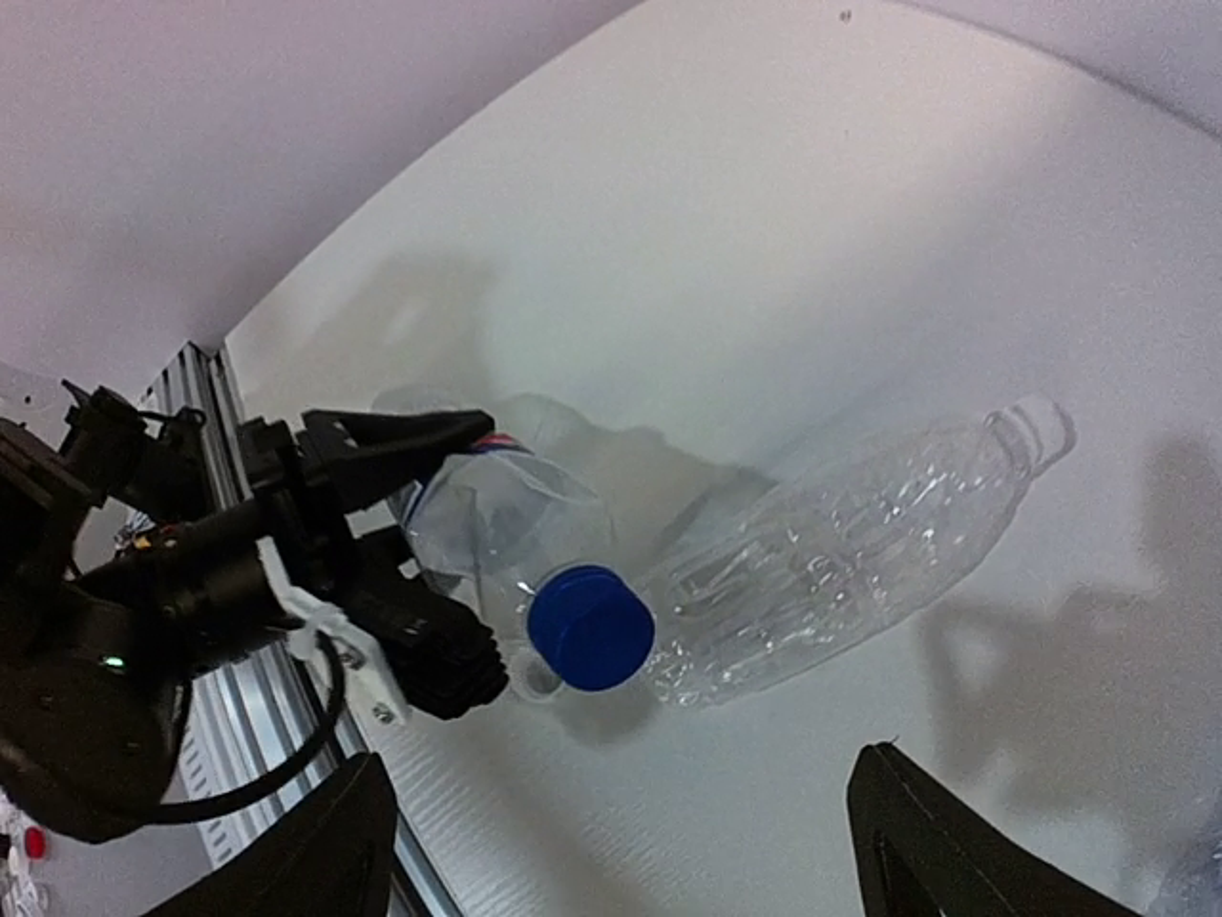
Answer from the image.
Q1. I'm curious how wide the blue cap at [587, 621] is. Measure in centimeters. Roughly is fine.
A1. ~3 cm

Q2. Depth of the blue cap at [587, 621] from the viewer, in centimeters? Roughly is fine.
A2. ~16 cm

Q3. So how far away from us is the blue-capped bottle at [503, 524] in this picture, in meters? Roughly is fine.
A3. ~0.21 m

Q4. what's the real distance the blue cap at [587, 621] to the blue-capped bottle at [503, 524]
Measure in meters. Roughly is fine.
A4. ~0.06 m

